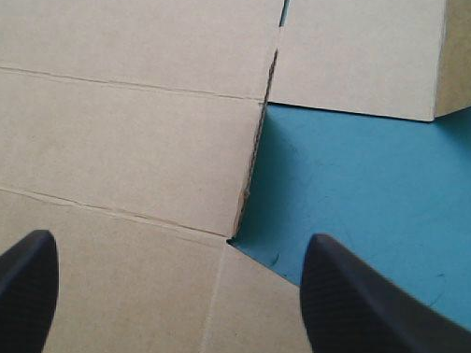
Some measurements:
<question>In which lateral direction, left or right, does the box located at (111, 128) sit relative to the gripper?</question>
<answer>From the hand's current position, the box is to the left.</answer>
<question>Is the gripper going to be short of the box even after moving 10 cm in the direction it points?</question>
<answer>yes</answer>
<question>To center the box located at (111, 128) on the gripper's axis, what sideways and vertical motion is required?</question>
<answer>Aligning the claw with the box located at (111, 128) in gripper coordinates takes 4.9 cm left and 3.9 cm down.</answer>
